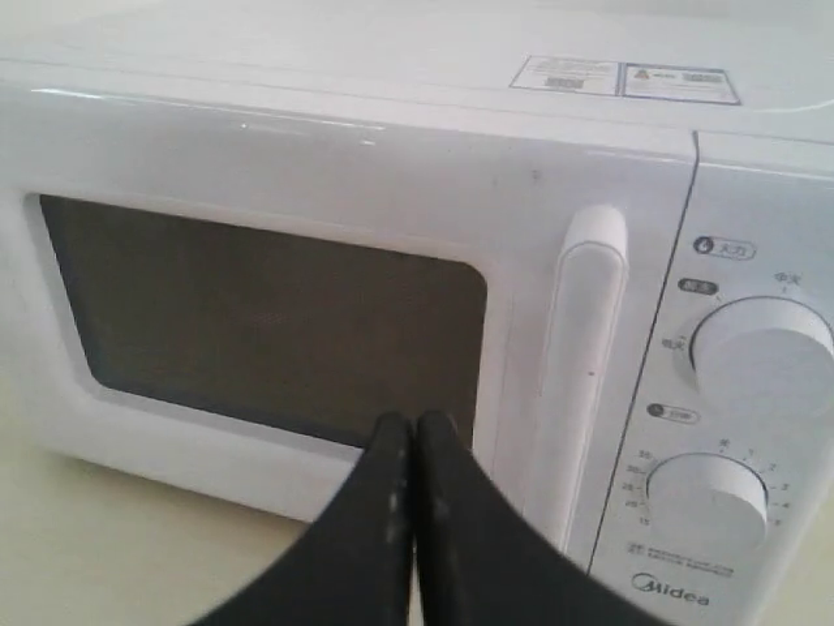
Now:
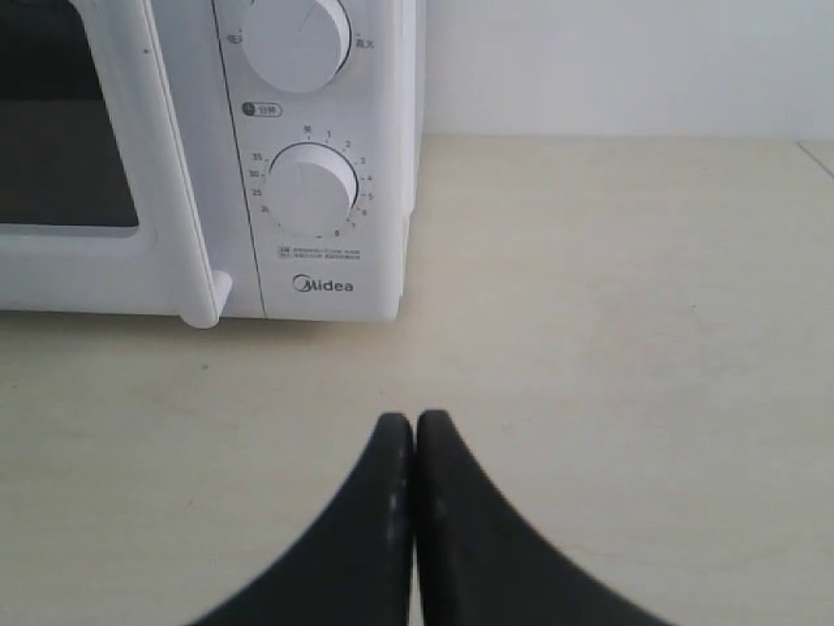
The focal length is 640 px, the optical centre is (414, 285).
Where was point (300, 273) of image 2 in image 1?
[646, 572]
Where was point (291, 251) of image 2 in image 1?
[644, 549]
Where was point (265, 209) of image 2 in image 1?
[631, 504]
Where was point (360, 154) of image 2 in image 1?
[784, 480]
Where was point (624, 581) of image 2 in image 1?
out of view
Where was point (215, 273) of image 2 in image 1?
hidden
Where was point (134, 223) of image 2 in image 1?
hidden
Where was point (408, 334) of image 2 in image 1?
out of view
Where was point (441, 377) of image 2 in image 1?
out of view
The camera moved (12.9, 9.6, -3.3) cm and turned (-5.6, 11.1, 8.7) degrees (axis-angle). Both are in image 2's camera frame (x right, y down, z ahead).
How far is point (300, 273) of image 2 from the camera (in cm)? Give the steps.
Same point in image 1: (646, 572)
Lens distortion: small
Without the rotation = (646, 572) rotated by (5.6, -11.1, -8.7) degrees = (540, 461)
Parallax in x = 540 - 300 = 240 px
Pixels from centre = 540 - 414 = 126 px
Depth = (focal length · move right - pixels from centre · move ahead) / parallax = (640 · 12.9 - 126 · (-3.3)) / 240 = (8256 - (-415.8)) / 240 = 8671.8 / 240 = 36.1 cm
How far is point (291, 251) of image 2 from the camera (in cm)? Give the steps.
Same point in image 1: (644, 549)
Lens distortion: small
Without the rotation = (644, 549) rotated by (5.6, -11.1, -8.7) degrees = (536, 442)
Parallax in x = 536 - 291 = 245 px
Pixels from centre = 536 - 414 = 122 px
Depth = (focal length · move right - pixels from centre · move ahead) / parallax = (640 · 12.9 - 122 · (-3.3)) / 245 = (8256 - (-402.6)) / 245 = 8658.6 / 245 = 35.3 cm
